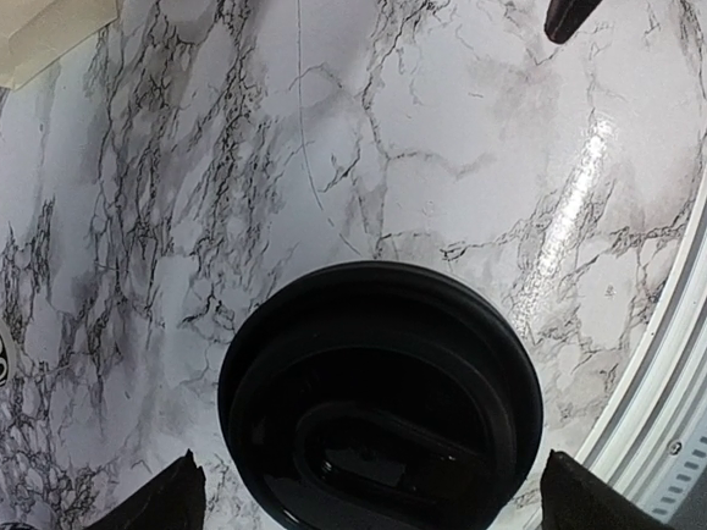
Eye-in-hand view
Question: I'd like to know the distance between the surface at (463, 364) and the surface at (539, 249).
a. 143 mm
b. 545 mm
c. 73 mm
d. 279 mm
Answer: a. 143 mm

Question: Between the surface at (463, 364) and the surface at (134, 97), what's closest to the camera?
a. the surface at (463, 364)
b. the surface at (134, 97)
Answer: a. the surface at (463, 364)

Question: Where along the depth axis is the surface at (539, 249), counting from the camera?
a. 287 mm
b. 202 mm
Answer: b. 202 mm

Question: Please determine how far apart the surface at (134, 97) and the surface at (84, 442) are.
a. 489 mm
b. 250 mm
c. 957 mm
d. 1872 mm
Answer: b. 250 mm

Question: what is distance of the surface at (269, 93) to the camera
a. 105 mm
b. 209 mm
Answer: b. 209 mm

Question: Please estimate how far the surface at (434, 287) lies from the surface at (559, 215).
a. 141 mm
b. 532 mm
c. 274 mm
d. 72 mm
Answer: a. 141 mm

